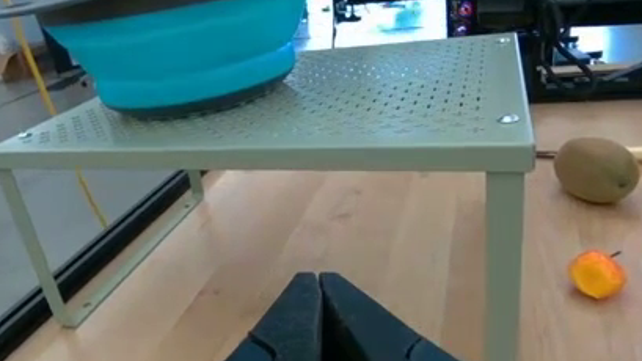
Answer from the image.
You're trying to reach the tiny orange fruit located at x=597, y=273. Move left or right? Reply in plain English.
Answer:
My answer: right.
In order to align with the kiwi located at x=597, y=170, should the arm translate left or right? Reply in plain English.
Answer:
Right!
Forward gap along the approach axis between gripper tips and the tiny orange fruit located at x=597, y=273 (inches)? Reply in plain English.
Answer:
The tiny orange fruit located at x=597, y=273: 7.4 inches.
How far forward until the jaws are level with the kiwi located at x=597, y=170 (inches)? Reply in plain English.
Answer:
Still 11.9 inches.
